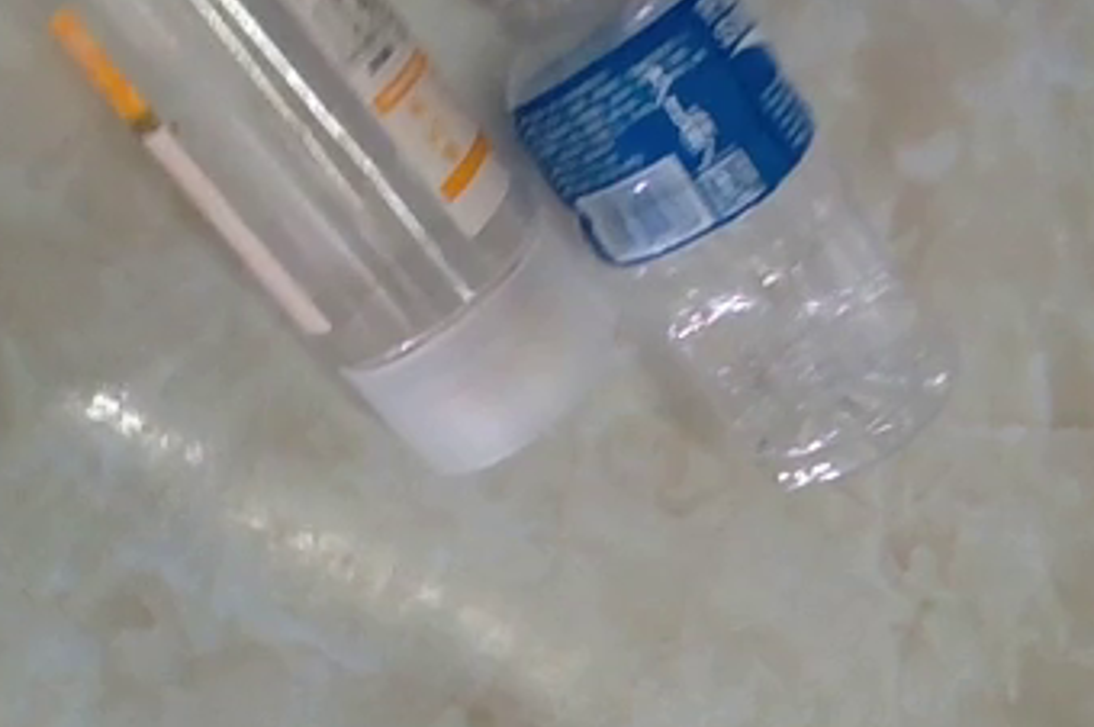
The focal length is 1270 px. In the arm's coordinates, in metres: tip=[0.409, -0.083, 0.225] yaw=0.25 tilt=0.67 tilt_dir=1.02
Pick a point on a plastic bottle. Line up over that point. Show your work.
Plastic bottle: at (658, 114)
Where the gripper would land: (77, 336)
Error right in the picture ≈ 0.112 m
Error up in the picture ≈ 0.050 m
Picture right, in the arm's axes = (cos(yaw), sin(yaw)) = (cos(0.25), sin(0.25)) = (0.969, 0.247)
Picture up, in the arm's axes = (-sin(yaw), cos(yaw)) = (-0.247, 0.969)
Move = error right × picture right + error up × picture up = 0.112 × (0.969, 0.247) + 0.050 × (-0.247, 0.969) = (0.096, 0.076) m
New position = tip + move = (0.409, -0.083) + (0.096, 0.076) = (0.505, -0.007) m
Length of the move = √(0.096² + 0.076²) = 0.122 m
Lined up before moving (within 0.02 m)? 0.122 ≥ 0.02, so no
